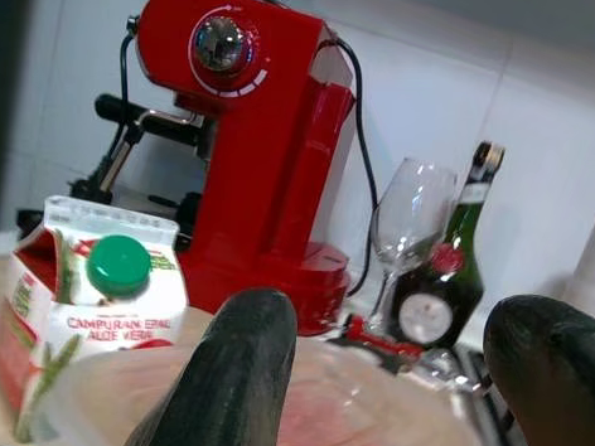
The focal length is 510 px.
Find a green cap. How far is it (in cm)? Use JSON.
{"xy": [117, 268], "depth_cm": 24.1}
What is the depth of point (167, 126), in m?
0.516
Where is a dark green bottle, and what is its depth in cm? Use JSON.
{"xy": [436, 296], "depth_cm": 54.8}
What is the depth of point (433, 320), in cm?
55.3
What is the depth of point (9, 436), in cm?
23.3
